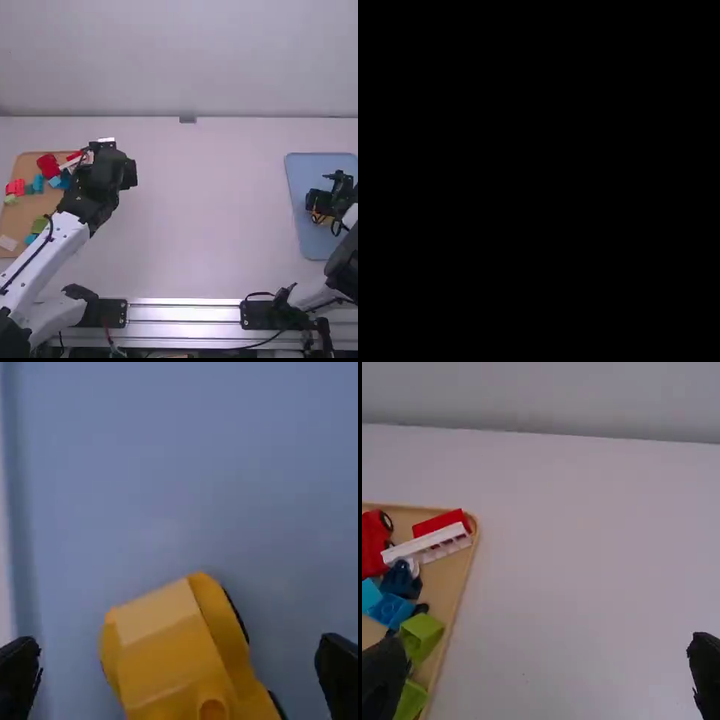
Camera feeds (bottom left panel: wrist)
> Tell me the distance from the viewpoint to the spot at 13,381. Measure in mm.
Approximately 189 millimetres.
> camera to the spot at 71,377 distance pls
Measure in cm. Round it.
Approximately 19 centimetres.
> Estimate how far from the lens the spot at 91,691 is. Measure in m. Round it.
Approximately 0.14 metres.
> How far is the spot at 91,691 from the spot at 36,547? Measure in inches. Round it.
Approximately 3 inches.
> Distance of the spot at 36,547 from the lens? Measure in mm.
Approximately 162 millimetres.
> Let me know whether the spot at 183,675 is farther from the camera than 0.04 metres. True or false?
True.
